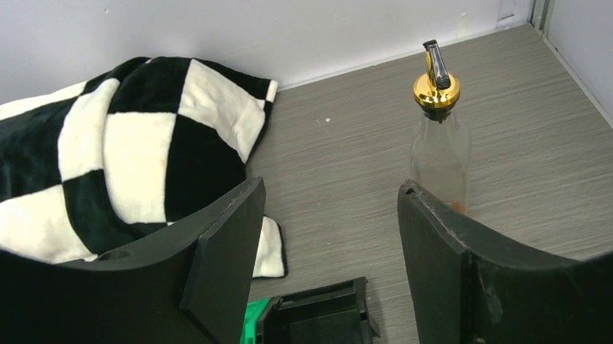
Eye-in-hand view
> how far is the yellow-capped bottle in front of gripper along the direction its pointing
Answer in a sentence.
Only counting the approach direction, the yellow-capped bottle is forward of the fingertip plane by 120mm.
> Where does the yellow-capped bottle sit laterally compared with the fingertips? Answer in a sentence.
In the left-right direction, the yellow-capped bottle is displaced from the claw by 94mm right.
